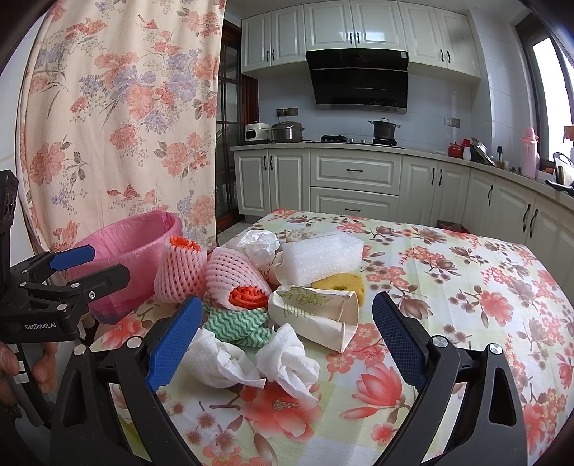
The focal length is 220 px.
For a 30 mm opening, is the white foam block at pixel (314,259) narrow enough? No
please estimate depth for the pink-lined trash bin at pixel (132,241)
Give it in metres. 0.43 m
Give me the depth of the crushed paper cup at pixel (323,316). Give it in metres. 0.24 m
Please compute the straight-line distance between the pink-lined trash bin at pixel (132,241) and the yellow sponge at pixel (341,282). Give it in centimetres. 47 cm
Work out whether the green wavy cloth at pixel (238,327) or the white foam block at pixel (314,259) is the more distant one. The white foam block
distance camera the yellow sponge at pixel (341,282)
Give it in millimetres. 266 mm
